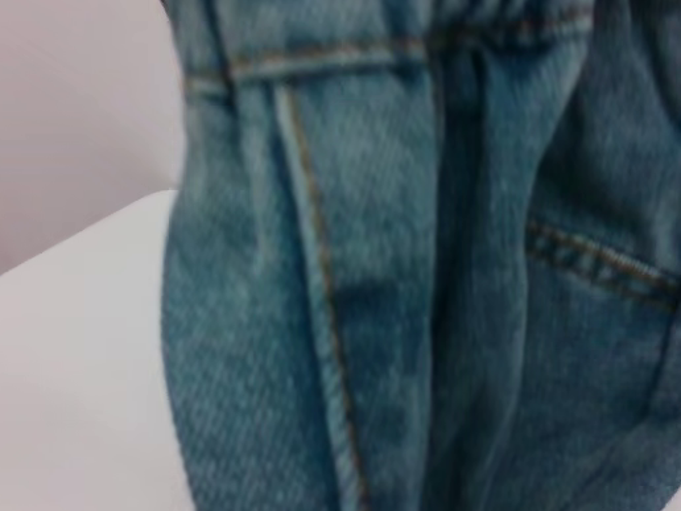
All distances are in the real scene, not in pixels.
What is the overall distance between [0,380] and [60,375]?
0.125ft

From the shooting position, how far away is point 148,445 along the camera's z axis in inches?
15.37

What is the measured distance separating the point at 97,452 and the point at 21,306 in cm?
19.6

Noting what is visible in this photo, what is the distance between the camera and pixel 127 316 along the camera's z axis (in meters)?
0.510

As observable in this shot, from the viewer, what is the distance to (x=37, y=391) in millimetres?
452

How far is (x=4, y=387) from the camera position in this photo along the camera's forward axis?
0.462 metres

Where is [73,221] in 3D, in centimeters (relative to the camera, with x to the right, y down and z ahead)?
(-23.2, -3.0, 70.1)

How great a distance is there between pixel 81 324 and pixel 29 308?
5.6 centimetres

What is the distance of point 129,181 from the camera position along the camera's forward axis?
0.662 metres

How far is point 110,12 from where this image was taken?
22.75 inches

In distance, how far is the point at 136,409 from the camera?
418 millimetres

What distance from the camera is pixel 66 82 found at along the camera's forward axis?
0.627 meters

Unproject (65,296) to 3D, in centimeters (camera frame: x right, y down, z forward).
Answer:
(-18.9, 2.8, 55.4)

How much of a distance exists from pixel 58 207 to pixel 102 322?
227 millimetres

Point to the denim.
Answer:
(445, 268)
